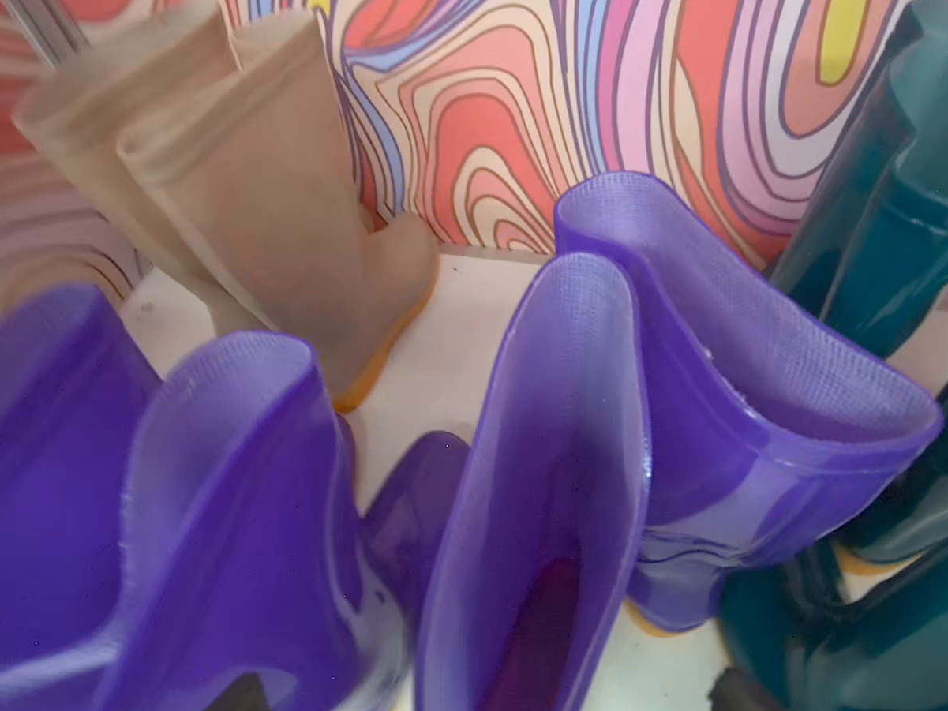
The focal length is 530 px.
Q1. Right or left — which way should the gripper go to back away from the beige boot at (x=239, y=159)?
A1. right

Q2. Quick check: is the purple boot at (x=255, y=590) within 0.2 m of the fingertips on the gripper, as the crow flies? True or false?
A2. true

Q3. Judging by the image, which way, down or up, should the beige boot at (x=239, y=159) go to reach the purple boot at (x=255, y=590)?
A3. down

